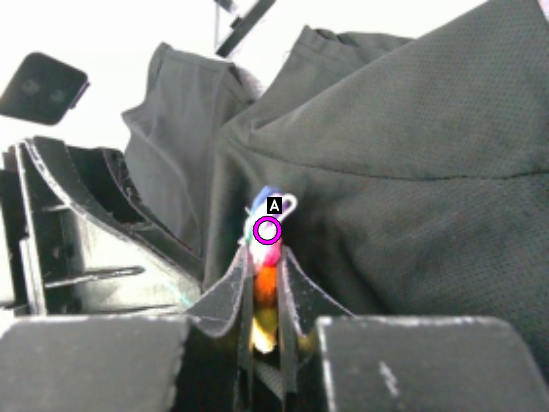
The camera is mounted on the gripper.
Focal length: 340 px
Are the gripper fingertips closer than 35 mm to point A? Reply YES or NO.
YES
